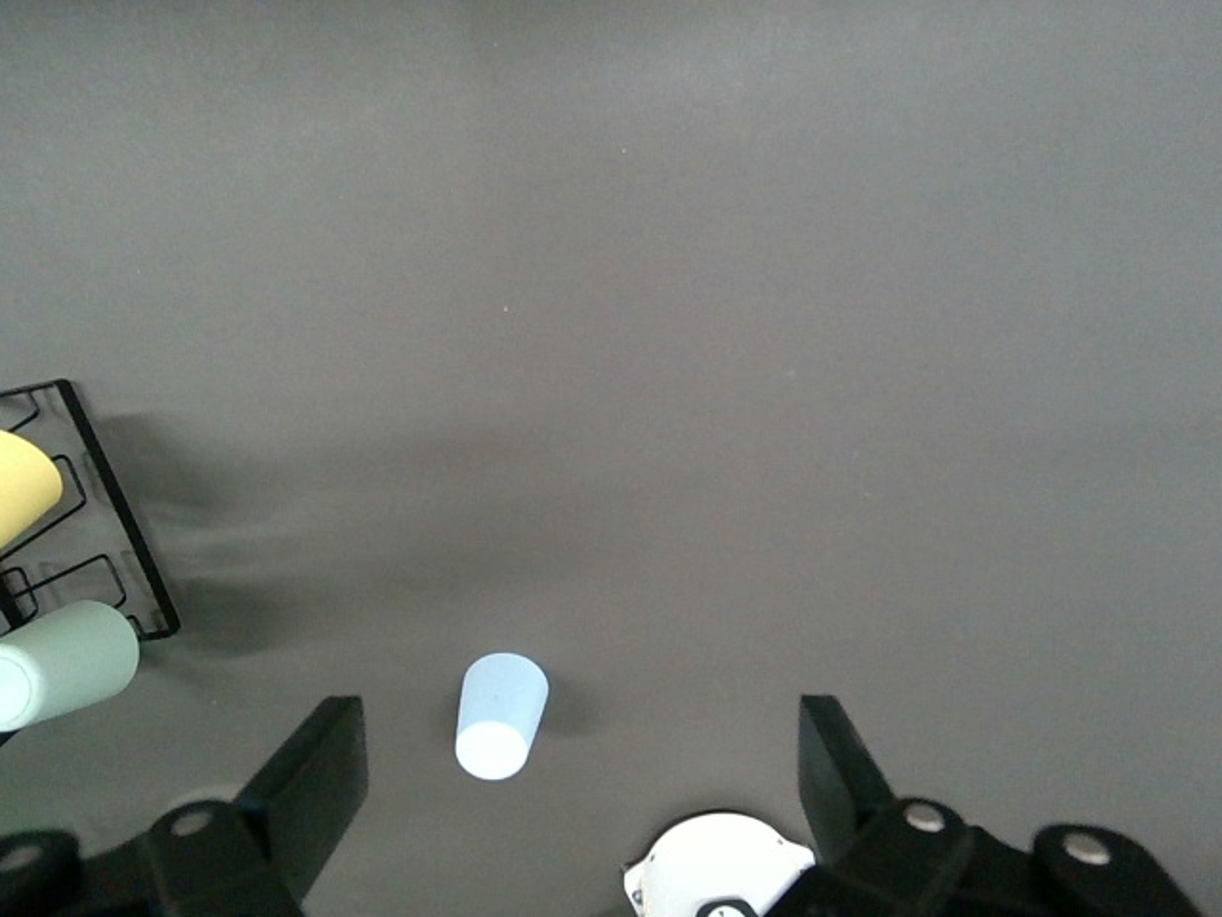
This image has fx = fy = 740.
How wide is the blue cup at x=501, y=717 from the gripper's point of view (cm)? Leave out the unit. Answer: 7
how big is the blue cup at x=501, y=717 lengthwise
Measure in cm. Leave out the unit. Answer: 11
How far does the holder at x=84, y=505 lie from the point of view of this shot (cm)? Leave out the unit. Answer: 60
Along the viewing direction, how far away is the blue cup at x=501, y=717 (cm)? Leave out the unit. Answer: 58
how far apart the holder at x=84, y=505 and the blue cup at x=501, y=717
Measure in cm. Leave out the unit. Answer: 38
